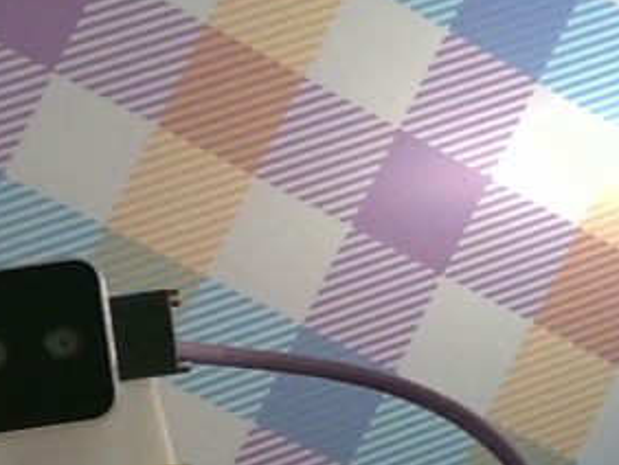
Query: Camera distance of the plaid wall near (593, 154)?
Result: That's 30 inches.
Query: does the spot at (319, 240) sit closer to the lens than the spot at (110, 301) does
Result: No
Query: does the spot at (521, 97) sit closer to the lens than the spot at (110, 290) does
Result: No
